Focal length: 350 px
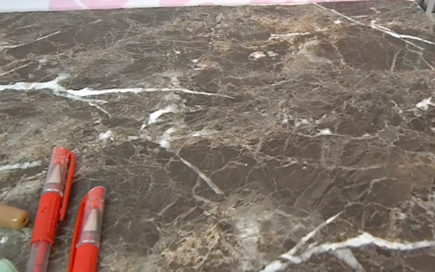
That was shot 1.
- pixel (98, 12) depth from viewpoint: 0.409 m
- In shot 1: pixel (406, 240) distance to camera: 0.197 m
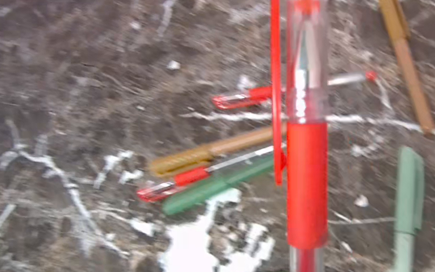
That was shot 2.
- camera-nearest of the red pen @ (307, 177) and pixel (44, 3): the red pen @ (307, 177)
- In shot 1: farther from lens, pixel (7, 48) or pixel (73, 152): pixel (7, 48)
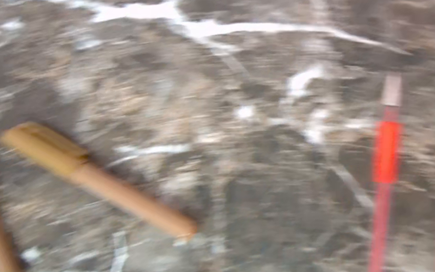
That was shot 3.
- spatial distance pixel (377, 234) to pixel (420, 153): 0.046 m
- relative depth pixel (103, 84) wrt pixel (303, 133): 0.055 m
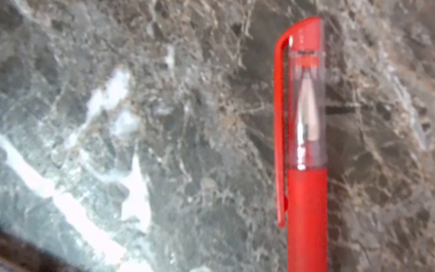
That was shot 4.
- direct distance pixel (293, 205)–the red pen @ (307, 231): 0.007 m
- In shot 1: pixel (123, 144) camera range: 0.274 m
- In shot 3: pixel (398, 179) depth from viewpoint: 0.171 m
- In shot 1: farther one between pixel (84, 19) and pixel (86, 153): pixel (84, 19)
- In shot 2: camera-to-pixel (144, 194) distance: 0.337 m
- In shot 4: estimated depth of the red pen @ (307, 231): 0.089 m
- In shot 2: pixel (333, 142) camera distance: 0.278 m
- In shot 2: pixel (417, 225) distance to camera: 0.226 m
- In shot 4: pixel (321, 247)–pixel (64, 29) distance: 0.094 m
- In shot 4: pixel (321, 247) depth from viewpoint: 0.089 m
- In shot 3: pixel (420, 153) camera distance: 0.167 m
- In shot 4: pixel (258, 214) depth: 0.102 m
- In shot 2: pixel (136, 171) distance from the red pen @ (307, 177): 0.291 m
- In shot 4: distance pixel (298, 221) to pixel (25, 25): 0.096 m
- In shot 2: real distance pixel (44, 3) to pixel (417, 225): 0.512 m
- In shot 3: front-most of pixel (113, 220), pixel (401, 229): pixel (401, 229)
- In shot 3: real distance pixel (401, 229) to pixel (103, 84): 0.198 m
